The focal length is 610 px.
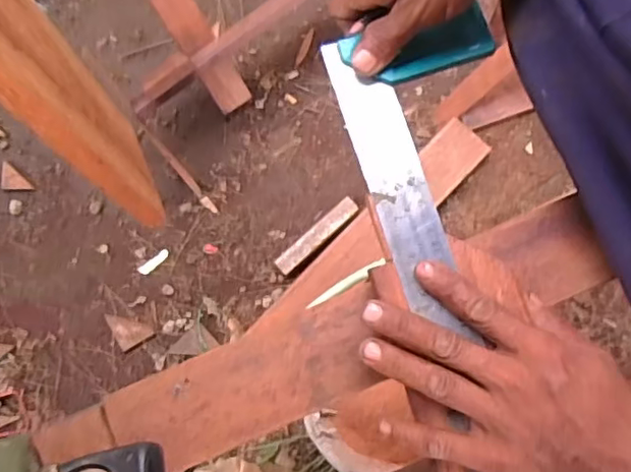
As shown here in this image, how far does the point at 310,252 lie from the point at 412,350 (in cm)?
68.1

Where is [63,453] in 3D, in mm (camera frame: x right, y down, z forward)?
(-165, 142, 398)

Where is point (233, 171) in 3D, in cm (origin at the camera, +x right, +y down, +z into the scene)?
(-15.0, -11.8, 111.5)

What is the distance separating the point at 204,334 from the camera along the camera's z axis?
105.8 centimetres

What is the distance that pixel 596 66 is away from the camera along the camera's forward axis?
35.6cm

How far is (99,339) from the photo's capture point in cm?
106.8

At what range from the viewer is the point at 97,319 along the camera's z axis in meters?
1.075

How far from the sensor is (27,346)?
1.065m

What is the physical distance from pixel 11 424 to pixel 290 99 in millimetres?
758

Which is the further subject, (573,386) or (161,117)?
(161,117)

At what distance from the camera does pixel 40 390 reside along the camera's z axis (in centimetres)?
105.8

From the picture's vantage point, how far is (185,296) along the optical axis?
3.495 ft

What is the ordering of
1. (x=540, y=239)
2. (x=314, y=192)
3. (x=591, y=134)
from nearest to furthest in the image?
(x=591, y=134) < (x=540, y=239) < (x=314, y=192)

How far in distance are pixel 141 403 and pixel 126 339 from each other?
70.2 cm

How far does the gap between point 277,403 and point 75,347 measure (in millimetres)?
775

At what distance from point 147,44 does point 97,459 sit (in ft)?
3.211

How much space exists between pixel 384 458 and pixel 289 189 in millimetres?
476

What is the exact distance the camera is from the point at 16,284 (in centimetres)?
111.5

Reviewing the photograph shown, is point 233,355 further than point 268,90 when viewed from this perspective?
No

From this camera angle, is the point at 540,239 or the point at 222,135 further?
the point at 222,135

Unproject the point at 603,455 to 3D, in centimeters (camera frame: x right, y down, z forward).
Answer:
(15.6, 11.9, 33.0)

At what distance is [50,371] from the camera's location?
106.4 centimetres

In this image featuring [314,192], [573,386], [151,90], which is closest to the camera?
[573,386]
